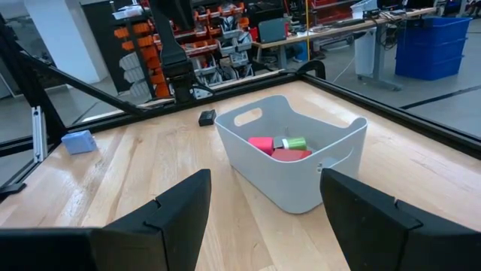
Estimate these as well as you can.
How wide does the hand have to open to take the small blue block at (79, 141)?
6.6 centimeters
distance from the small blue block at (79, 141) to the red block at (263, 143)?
45.2 centimeters
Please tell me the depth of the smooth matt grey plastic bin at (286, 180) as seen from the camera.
25.9 centimeters
